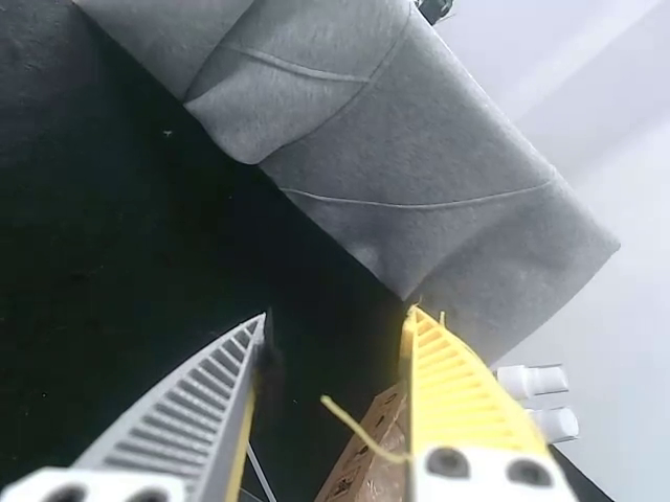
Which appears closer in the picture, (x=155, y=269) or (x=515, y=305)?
(x=155, y=269)

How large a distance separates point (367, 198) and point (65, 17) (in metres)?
0.310

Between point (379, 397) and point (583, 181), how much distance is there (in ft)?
2.939

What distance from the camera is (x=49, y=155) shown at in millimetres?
313

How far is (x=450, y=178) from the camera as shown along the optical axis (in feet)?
1.345

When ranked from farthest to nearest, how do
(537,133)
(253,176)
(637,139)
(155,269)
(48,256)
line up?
1. (537,133)
2. (637,139)
3. (253,176)
4. (155,269)
5. (48,256)

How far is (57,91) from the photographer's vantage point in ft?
1.159

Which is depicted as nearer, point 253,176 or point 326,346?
point 326,346

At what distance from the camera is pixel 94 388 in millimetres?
244

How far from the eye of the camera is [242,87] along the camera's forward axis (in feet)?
1.307

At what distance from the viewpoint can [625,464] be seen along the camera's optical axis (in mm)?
797

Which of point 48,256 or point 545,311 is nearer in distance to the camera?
point 48,256

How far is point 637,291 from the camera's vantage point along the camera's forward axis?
87.8 cm

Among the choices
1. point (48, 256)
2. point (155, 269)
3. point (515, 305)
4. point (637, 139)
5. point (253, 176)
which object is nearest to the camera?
point (48, 256)

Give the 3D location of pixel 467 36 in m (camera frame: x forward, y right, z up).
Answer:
(1.437, 0.426, 0.628)

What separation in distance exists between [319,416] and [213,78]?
0.295 meters

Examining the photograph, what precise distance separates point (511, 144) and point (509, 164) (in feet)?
0.065

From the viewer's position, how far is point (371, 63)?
34.1cm

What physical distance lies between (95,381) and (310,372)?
15.7cm

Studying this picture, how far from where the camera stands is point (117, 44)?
0.444m

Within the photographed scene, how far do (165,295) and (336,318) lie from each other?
163 millimetres

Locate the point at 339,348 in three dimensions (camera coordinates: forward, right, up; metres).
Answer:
(0.399, 0.012, -0.087)

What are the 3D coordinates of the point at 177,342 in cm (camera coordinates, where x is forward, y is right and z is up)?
(29.5, -9.1, -6.0)
